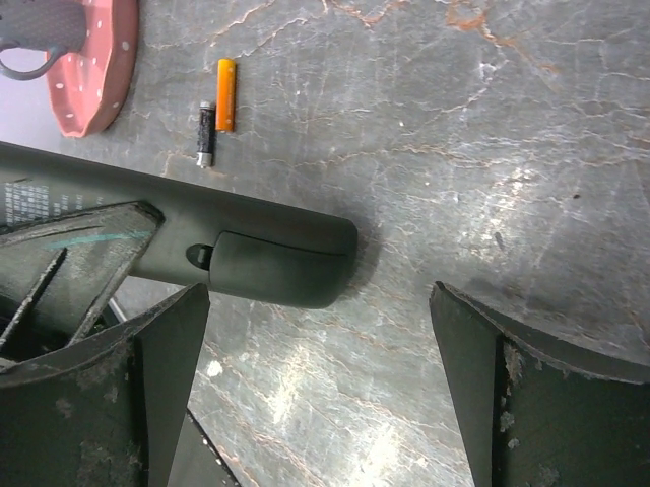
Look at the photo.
Looking through the camera, pixel x=229, y=142 is about 25.6 cm away.
By my estimate, pixel x=71, y=353 is 8.6 cm from the camera.
As for pixel x=222, y=194 and pixel x=582, y=176, the farther away is pixel x=222, y=194.
